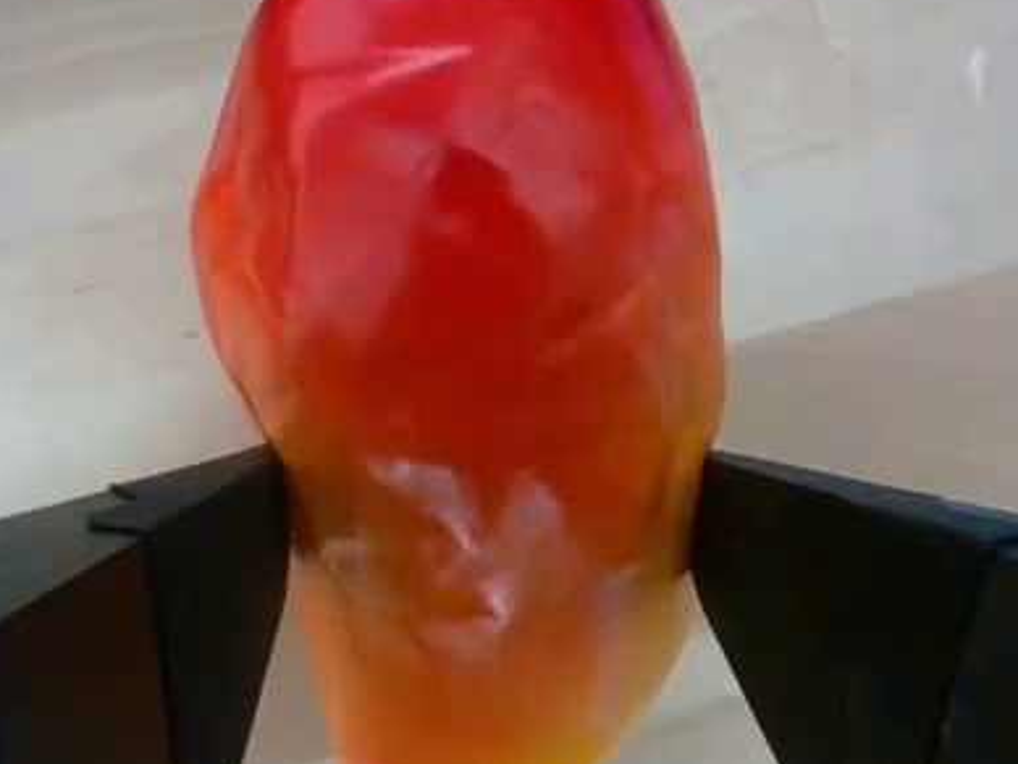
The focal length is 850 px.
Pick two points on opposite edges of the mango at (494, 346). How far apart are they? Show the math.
Real size: about 6.4 cm
Endpoints: (220, 359), (724, 336)
Size in pixels = sqrt((724 - 220)^2 + (359 - 336)^2) = 505 px
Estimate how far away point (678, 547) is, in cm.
10.6
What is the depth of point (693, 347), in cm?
10.4
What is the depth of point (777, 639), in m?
0.08
